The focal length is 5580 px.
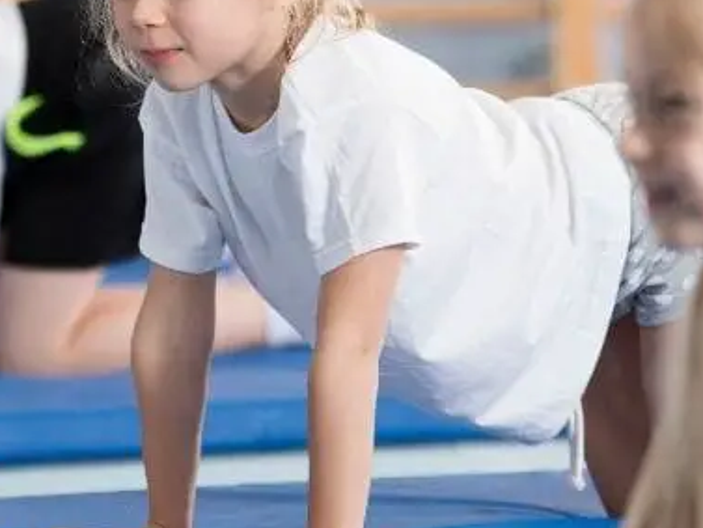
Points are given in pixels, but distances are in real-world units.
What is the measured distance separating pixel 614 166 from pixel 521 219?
0.20m

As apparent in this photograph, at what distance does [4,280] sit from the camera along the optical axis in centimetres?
762

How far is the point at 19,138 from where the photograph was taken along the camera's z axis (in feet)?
25.3

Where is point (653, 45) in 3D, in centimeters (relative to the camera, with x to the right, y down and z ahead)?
(17, -13, 324)

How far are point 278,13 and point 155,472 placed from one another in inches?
19.1

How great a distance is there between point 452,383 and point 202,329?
27cm

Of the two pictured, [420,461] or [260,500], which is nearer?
[260,500]

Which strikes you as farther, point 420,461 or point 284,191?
point 420,461

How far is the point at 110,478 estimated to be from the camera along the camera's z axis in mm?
6516

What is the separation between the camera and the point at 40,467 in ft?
21.9

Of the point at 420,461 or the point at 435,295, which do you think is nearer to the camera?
the point at 435,295

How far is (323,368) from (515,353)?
0.47 metres

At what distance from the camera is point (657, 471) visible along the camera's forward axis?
11.2ft

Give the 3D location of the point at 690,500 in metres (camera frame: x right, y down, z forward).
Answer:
(0.21, 0.14, 3.40)

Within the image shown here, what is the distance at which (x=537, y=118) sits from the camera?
5.34 meters

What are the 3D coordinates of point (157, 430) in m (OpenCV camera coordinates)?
(-0.18, 0.15, 5.07)

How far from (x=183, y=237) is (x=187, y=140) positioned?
0.09m

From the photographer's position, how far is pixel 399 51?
5096 millimetres

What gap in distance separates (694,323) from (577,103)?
1989 millimetres

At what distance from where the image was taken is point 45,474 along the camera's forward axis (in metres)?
6.63

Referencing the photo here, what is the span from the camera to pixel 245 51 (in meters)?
4.82
